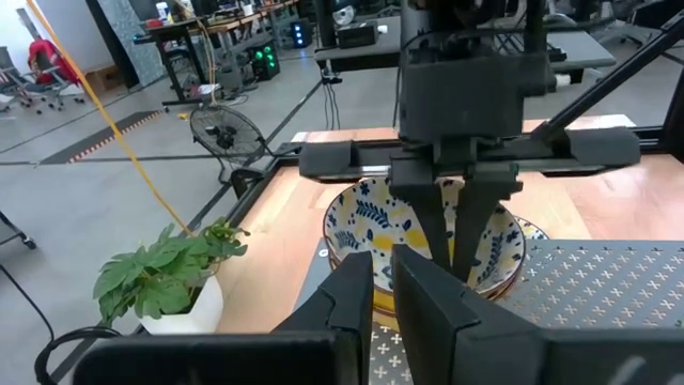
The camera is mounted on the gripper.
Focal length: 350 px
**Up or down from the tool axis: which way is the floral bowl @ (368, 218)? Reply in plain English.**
To aim directly at the floral bowl @ (368, 218), the end effector must shift, in its own frame, down.

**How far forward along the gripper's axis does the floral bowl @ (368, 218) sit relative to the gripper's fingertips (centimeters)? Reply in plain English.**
For the fingertips to be even with the floral bowl @ (368, 218), the arm must advance 13.5 cm.

